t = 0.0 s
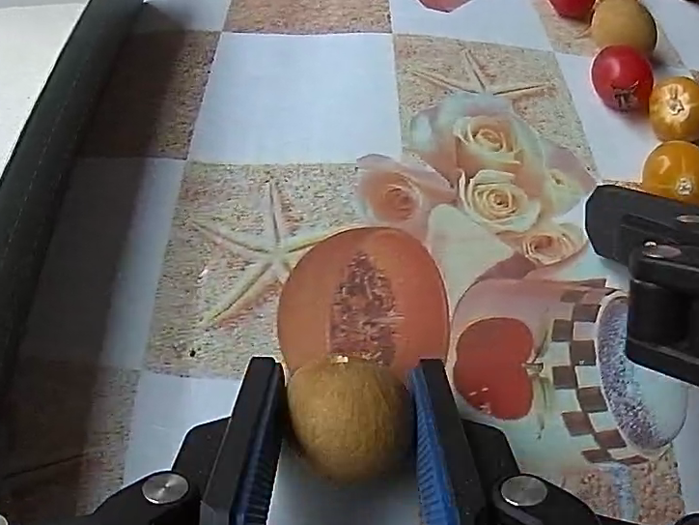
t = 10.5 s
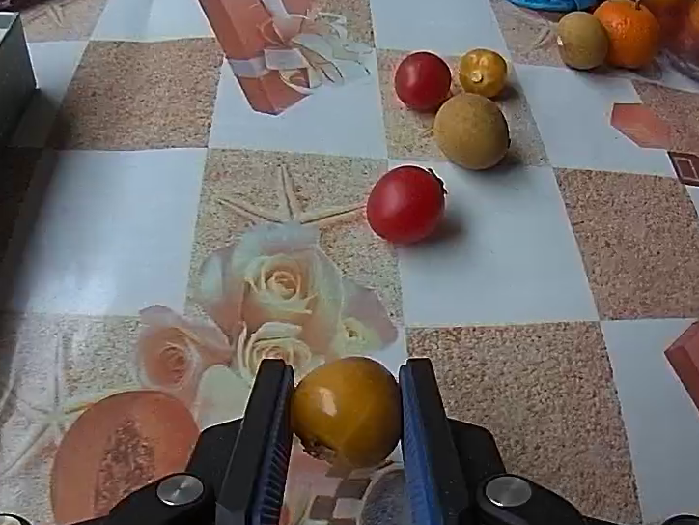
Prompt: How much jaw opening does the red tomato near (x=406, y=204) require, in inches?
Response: About 0.9 in across.

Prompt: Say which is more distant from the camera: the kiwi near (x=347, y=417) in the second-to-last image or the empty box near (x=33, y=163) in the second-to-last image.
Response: The empty box, it's more distant.

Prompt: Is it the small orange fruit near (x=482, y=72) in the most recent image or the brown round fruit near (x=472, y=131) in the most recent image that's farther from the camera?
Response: That would be the small orange fruit.

